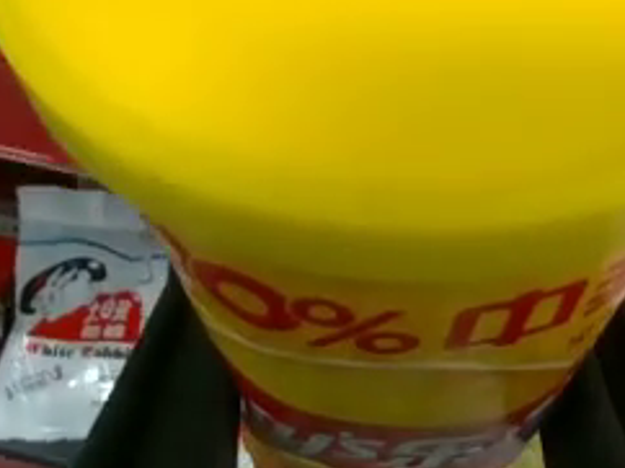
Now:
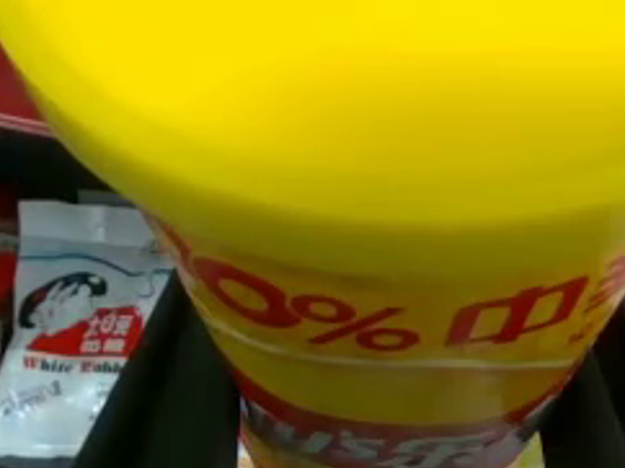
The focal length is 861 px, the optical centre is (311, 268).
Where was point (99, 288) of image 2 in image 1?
[98, 273]
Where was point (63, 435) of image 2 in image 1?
[66, 419]
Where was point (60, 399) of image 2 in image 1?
[62, 383]
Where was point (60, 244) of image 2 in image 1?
[59, 228]
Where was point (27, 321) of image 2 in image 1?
[28, 307]
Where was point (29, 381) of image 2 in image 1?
[32, 366]
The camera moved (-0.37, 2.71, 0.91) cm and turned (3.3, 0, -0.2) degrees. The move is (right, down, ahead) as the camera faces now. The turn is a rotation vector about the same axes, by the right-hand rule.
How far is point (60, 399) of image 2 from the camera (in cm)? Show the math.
In image 1: (62, 383)
Lens distortion: small
With the camera's turn undone = (62, 383) rotated by (-3.3, 0, 0.2) degrees = (59, 433)
Parallax in y = 433 − 399 = 34 px
Pixels from centre = 433 − 268 = 165 px
Depth = (focal length × move down − pixels from centre × move ahead) ÷ parallax = (861 × 2.71 − 165 × 0.91) ÷ 34 = (2333.31 − 150.15) ÷ 34 = 2183.16 ÷ 34 = 64.2 cm
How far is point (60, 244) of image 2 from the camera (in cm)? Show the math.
In image 1: (59, 228)
Lens distortion: small
With the camera's turn undone = (59, 228) rotated by (-3.3, 0, 0.2) degrees = (59, 277)
Parallax in y = 277 − 244 = 33 px
Pixels from centre = 277 − 268 = 9 px
Depth = (focal length × move down − pixels from centre × move ahead) ÷ parallax = (861 × 2.71 − 9 × 0.91) ÷ 33 = (2333.31 − 8.19) ÷ 33 = 2325.12 ÷ 33 = 70.5 cm
